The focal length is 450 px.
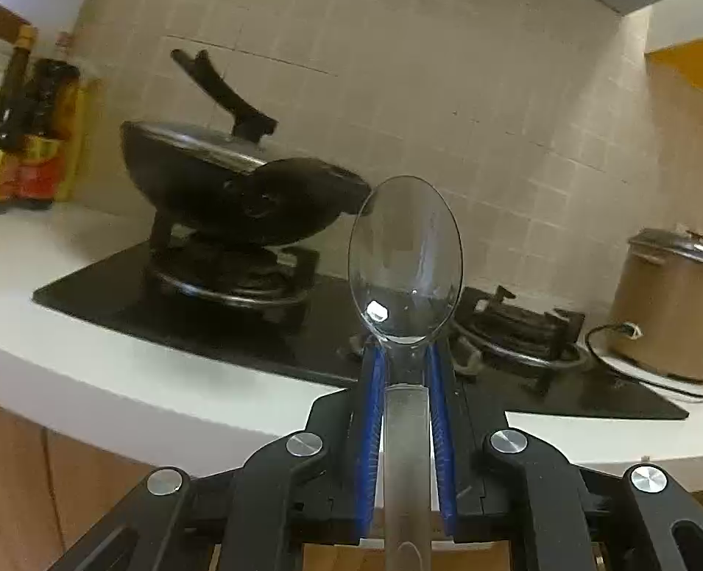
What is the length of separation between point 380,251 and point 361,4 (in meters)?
0.804

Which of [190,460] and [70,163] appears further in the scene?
[70,163]

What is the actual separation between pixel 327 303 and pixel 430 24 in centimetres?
58.6

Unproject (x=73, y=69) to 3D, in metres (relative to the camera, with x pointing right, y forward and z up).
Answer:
(-0.478, 0.590, 0.339)

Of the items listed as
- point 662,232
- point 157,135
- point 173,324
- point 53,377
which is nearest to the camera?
point 53,377

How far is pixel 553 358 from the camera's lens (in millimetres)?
557

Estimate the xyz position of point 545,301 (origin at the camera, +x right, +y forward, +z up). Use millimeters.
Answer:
(421, 924, -40)

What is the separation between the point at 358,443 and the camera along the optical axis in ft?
0.280

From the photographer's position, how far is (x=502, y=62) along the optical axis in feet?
2.624

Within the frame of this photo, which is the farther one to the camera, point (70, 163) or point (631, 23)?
point (631, 23)

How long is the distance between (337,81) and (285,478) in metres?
0.818

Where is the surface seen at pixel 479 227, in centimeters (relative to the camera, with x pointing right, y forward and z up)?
(25.5, 87.6, 11.4)

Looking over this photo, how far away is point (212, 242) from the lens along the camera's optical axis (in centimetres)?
51.9

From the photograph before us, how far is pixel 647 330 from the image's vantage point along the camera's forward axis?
66.3 cm

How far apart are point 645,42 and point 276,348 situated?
1.081 metres

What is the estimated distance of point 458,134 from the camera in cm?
82.8

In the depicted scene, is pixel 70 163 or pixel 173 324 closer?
pixel 173 324

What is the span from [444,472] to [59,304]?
1.215 ft

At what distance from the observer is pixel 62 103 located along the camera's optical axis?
618 mm

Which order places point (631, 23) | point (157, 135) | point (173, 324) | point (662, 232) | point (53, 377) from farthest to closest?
point (631, 23)
point (662, 232)
point (157, 135)
point (173, 324)
point (53, 377)

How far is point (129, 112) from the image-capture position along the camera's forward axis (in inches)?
29.53

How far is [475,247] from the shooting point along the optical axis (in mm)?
884

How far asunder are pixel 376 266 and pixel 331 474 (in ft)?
0.236
